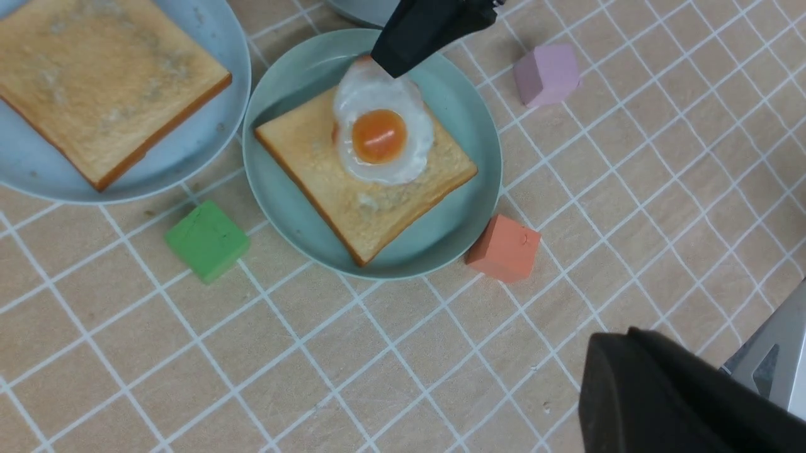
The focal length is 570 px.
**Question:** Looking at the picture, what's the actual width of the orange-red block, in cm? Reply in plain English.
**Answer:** Around 4.2 centimeters across.

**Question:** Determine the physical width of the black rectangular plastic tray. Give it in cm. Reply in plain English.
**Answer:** I don't see a black rectangular plastic tray.

